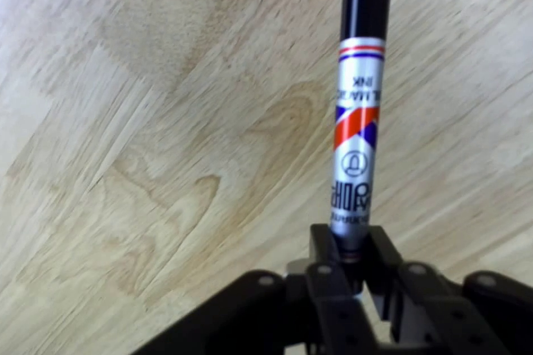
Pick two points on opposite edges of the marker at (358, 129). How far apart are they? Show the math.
Actual size ≈ 1.5 cm
Opposite edges: (335, 127), (377, 131)
Size in the image = √((377 − 335)² + (131 − 127)²) = 42 px
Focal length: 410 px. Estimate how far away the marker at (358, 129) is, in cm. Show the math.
Depth = focal length × actual size ÷ size in the image = 410 × 1.5 ÷ 42 = 14.6 cm
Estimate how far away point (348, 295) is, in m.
0.11
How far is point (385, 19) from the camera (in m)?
0.14
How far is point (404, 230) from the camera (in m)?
0.32
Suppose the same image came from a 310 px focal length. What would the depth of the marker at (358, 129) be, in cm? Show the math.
Depth = focal length × actual size ÷ size in the image = 310 × 1.5 ÷ 42 = 11.1 cm
